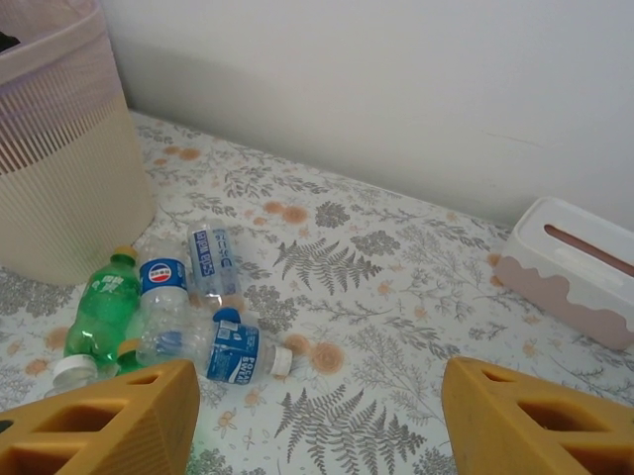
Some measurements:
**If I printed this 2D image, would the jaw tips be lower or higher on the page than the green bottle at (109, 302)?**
Lower

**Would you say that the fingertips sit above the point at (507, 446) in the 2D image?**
Yes

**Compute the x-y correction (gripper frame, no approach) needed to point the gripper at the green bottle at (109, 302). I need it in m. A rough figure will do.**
Left: 0.24 m, down: 0.20 m

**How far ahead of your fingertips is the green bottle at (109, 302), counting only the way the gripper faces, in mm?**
Approximately 304 mm

